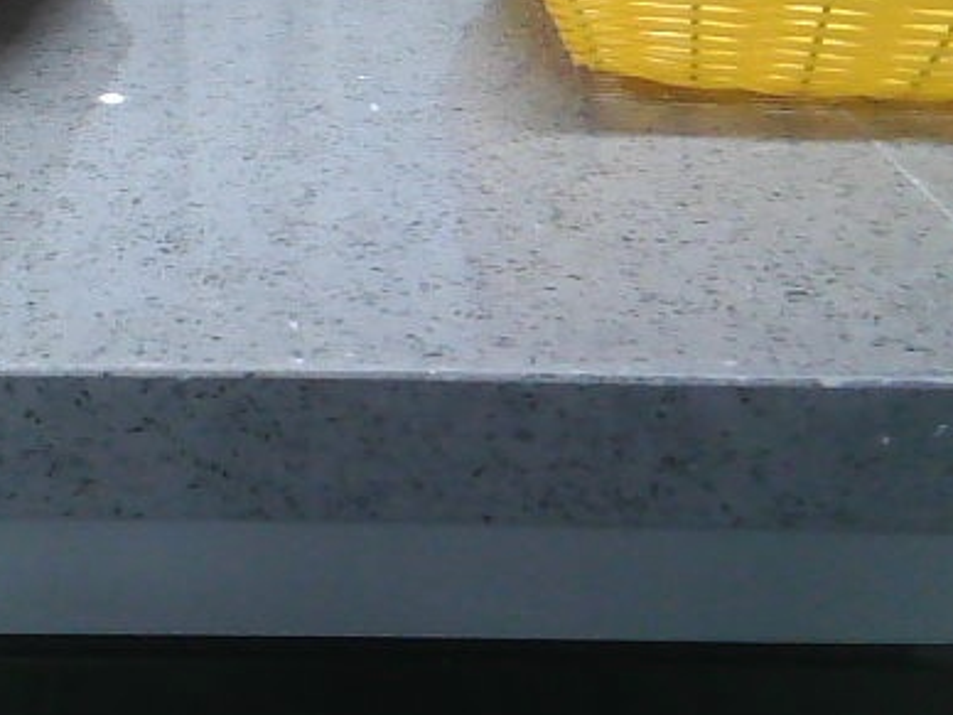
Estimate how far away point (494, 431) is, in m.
0.26
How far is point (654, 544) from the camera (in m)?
0.29
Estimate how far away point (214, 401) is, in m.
0.26
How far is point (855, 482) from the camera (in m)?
0.26
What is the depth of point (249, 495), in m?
0.26
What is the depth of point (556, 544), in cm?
29.3
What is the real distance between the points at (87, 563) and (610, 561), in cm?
12.8
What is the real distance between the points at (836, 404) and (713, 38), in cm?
14.1
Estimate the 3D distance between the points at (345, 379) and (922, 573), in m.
0.16
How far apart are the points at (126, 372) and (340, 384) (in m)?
0.04
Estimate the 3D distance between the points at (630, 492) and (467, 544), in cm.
4.9
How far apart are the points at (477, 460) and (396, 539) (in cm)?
4.5
